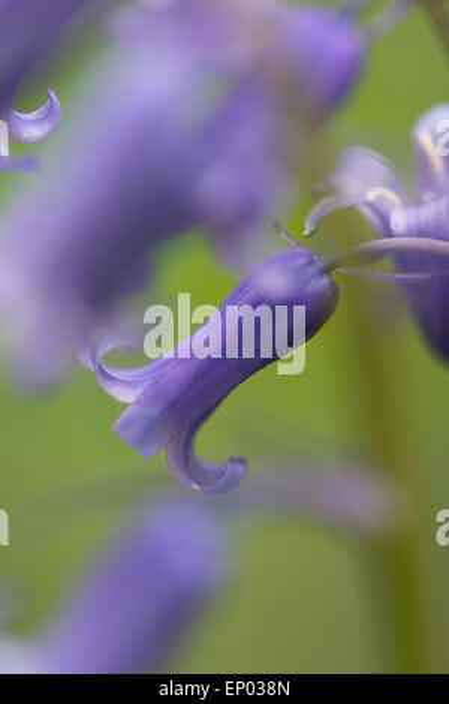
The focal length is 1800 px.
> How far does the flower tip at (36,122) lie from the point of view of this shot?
That's 11.2 cm.
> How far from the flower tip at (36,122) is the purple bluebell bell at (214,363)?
Around 1.9 cm, point to point.
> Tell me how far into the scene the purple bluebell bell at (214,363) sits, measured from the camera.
It's roughly 11.0 cm from the lens.
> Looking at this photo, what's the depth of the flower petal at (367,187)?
Estimated at 11.6 cm.
